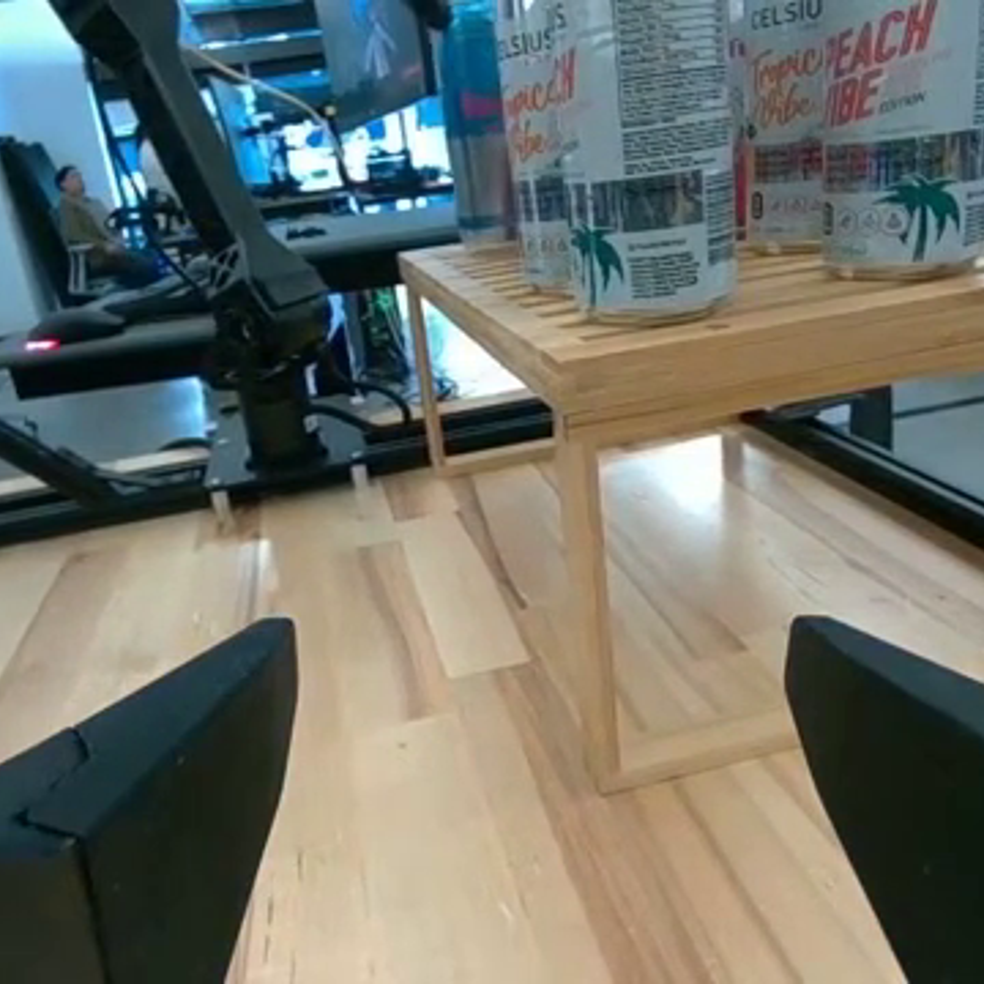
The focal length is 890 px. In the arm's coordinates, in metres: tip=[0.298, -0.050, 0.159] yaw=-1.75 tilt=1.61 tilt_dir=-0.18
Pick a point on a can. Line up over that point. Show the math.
Can: pixel (917, 50)
Going straight down, the gripper lands: below the picture
Gap right in the picture: about 0.145 m
Gap up in the picture: about 0.217 m
Picture right, in the arm's axes = (cos(yaw), sin(yaw)) = (cos(-1.75), sin(-1.75)) = (-0.178, -0.984)
Picture up, in the arm's axes = (-sin(yaw), cos(yaw)) = (0.984, -0.178)
Move = gap right * picture right + gap up * picture up = 0.145 * (-0.178, -0.984) + 0.217 * (0.984, -0.178) = (0.188, -0.181) m
New position = tip + move = (0.298, -0.050) + (0.188, -0.181) = (0.486, -0.231) m
Distance to move = sqrt(0.188^2 + (-0.181)^2) = 0.261 m
Already lined up (within 0.02 m)? 0.261 >= 0.02, so no
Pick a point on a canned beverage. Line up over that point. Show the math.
Canned beverage: pixel (534, 105)
Going straight down, the gripper lands: below the picture
Gap right in the picture: about 0.025 m
Gap up in the picture: about 0.281 m
Picture right, in the arm's axes = (cos(yaw), sin(yaw)) = (cos(-1.75), sin(-1.75)) = (-0.178, -0.984)
Picture up, in the arm's axes = (-sin(yaw), cos(yaw)) = (0.984, -0.178)
Move = gap right * picture right + gap up * picture up = 0.025 * (-0.178, -0.984) + 0.281 * (0.984, -0.178) = (0.272, -0.075) m
New position = tip + move = (0.298, -0.050) + (0.272, -0.075) = (0.570, -0.125) m
Distance to move = sqrt(0.272^2 + (-0.075)^2) = 0.282 m
Already lined up (within 0.02 m)? 0.282 >= 0.02, so no
